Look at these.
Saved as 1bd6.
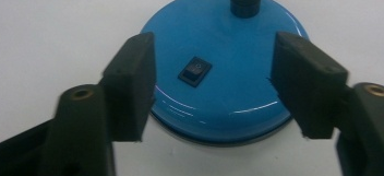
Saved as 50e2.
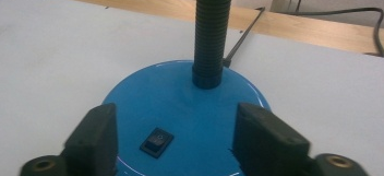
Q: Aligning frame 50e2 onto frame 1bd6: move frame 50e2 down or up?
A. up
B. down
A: A
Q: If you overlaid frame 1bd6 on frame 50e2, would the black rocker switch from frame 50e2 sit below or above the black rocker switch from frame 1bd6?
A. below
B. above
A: A
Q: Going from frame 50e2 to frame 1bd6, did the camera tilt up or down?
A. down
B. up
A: A
